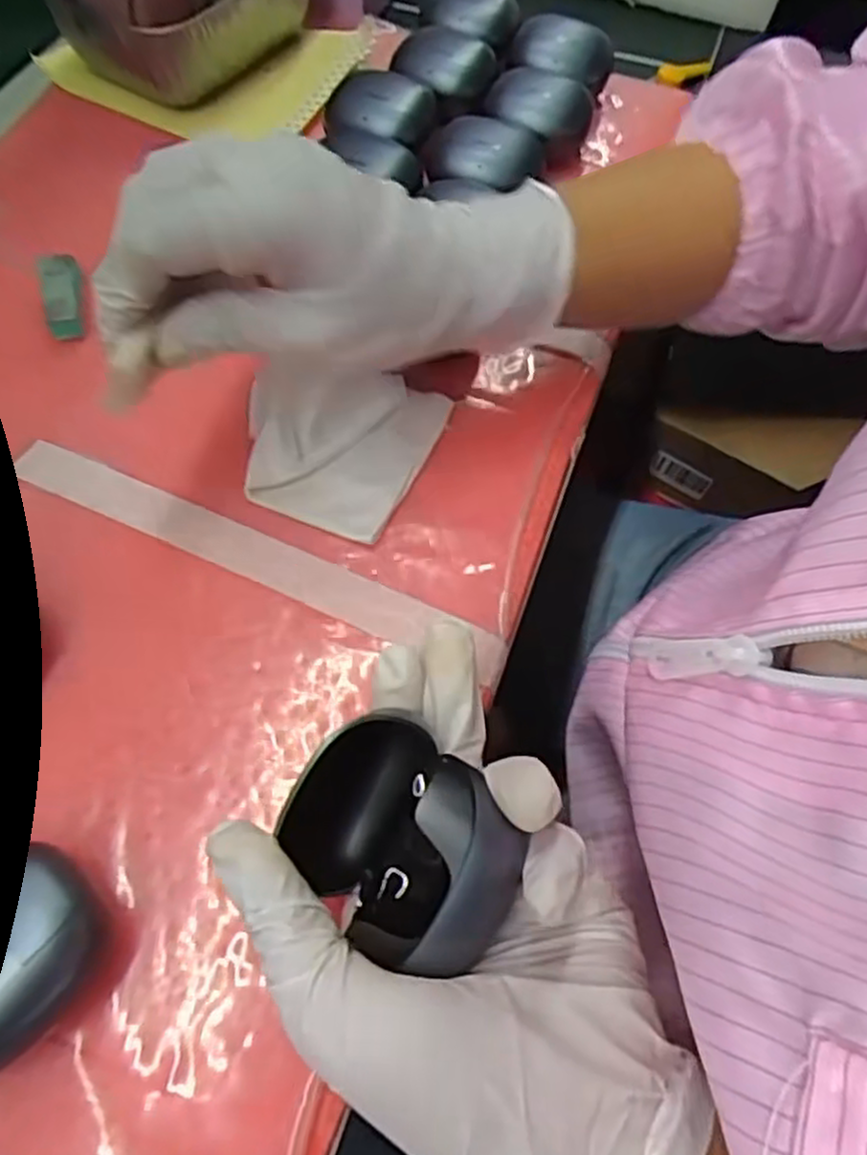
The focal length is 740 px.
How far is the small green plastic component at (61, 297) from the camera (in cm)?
32.8
